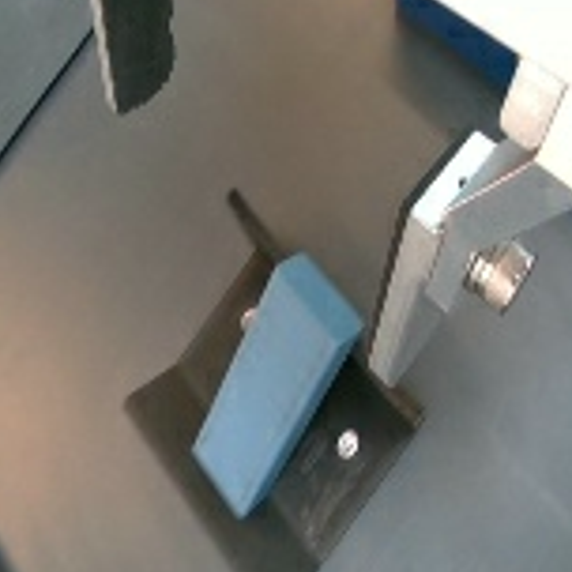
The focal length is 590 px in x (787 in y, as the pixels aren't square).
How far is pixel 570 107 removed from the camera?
105mm

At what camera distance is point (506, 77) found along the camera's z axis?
1.112 ft

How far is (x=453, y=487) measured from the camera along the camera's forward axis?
31.8cm

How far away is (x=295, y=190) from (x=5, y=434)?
0.222 m

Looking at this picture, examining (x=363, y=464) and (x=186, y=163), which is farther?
(x=186, y=163)

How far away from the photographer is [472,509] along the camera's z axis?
1.033 ft

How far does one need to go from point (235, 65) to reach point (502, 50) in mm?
160

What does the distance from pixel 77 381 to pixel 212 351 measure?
94 millimetres

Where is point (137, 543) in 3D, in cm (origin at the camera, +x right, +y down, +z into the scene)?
(-8.9, 11.6, 34.0)

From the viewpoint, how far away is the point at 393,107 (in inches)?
14.25

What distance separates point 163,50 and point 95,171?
10.21 inches

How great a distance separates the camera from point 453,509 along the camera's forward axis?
316mm

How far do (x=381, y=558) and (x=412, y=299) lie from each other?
0.214 meters

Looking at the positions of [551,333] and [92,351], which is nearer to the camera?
[551,333]

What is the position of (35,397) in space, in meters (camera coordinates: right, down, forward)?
(-0.163, 0.054, 0.368)

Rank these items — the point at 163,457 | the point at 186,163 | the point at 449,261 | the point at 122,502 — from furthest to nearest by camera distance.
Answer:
the point at 186,163 > the point at 122,502 > the point at 163,457 > the point at 449,261

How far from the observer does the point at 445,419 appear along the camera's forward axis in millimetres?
325

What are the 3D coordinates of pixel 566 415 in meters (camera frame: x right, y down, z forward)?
(0.144, 0.051, 0.316)

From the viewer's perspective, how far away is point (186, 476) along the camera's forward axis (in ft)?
1.005

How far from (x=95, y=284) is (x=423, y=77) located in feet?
0.740

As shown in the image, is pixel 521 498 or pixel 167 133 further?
pixel 167 133

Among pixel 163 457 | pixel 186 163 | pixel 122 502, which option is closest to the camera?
pixel 163 457

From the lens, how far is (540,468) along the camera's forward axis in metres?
0.313
